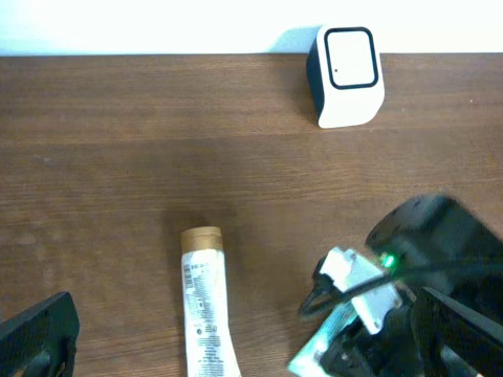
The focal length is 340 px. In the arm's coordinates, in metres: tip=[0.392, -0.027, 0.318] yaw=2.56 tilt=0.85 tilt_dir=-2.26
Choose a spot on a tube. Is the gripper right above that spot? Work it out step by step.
Tube: pixel (210, 351)
Where the gripper would land: (215, 321)
Error right in the picture ~ -0.004 m
Error up in the picture ~ -0.029 m
Picture right, in the arm's axes = (cos(yaw), sin(yaw)) = (cos(2.56), sin(2.56)) = (-0.836, 0.549)
Picture up, in the arm's axes = (-sin(yaw), cos(yaw)) = (-0.549, -0.836)
Move = error right * picture right + error up * picture up = -0.004 * (-0.836, 0.549) + (-0.029) * (-0.549, -0.836) = (0.019, 0.022) m
New position = tip + move = (0.392, -0.027) + (0.019, 0.022) = (0.411, -0.005) m
Distance to move = sqrt(0.019**2 + 0.022**2) = 0.029 m
Lined up (within 0.02 m)? 0.029 >= 0.02, so no
